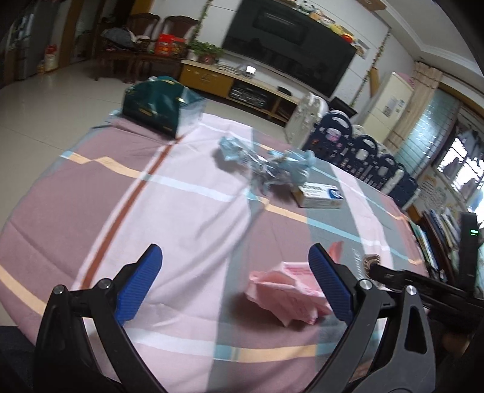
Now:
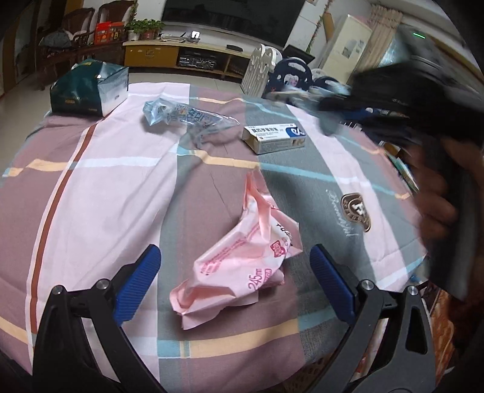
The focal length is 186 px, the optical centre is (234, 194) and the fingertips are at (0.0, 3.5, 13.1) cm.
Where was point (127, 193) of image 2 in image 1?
[202, 220]
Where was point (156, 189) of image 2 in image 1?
[232, 224]
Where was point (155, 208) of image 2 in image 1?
[233, 241]
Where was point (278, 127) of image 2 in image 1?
[322, 187]
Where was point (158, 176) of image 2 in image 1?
[233, 213]
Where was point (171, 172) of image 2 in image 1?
[244, 213]
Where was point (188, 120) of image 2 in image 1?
[256, 167]
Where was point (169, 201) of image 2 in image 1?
[241, 237]
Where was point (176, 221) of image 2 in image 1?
[241, 254]
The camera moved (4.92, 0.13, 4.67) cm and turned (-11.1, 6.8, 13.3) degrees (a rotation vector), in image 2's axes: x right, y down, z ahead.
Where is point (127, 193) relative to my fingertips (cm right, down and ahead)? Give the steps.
Match in image 1: (202, 220)
Lens distortion: too large to triangulate
Estimated depth ~ 16.8 cm
Right of the camera ~ -10.9 cm
Down from the camera ~ 0.0 cm
From the fingertips = (right, down, depth) - fingertips = (-10.9, 0.0, 16.8) - (0.0, 3.5, 13.1) = (-10.9, -3.5, 3.7) cm
If I closed now, would that point be between the fingertips? no
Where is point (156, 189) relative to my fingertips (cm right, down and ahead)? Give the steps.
Match in image 1: (232, 224)
Lens distortion: too large to triangulate
Estimated depth ~ 16.7 cm
Right of the camera ~ -7.4 cm
Down from the camera ~ -0.5 cm
From the fingertips = (right, down, depth) - fingertips = (-7.4, -0.5, 16.7) - (0.0, 3.5, 13.1) = (-7.4, -4.0, 3.6) cm
If I closed now, would that point be between the fingertips? no
